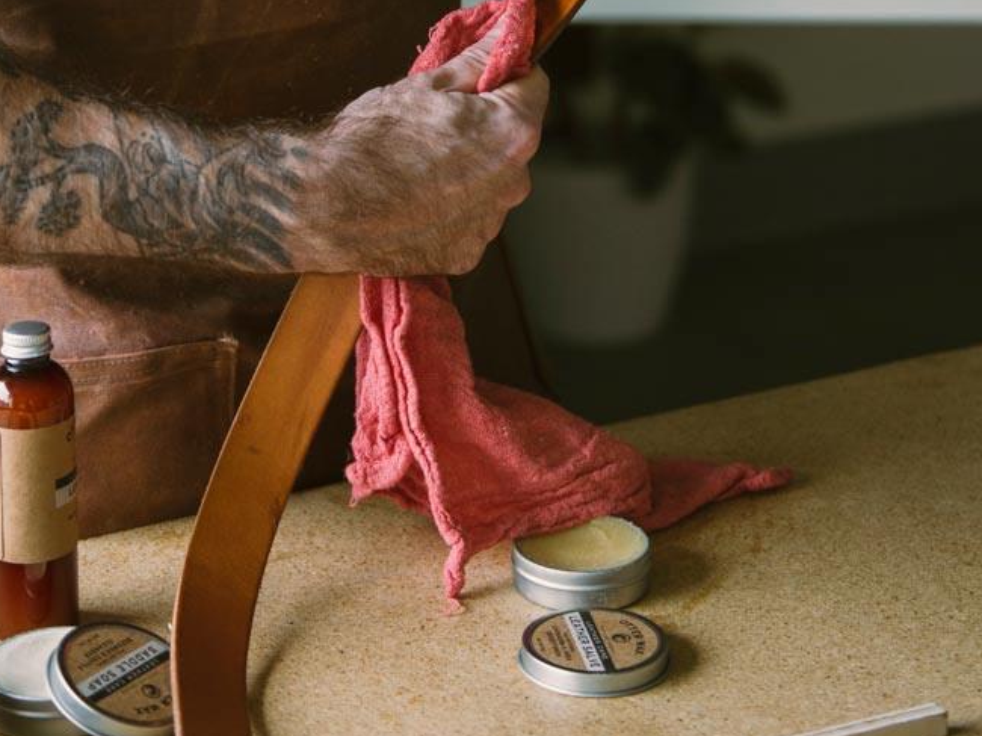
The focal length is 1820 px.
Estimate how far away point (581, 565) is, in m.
1.17
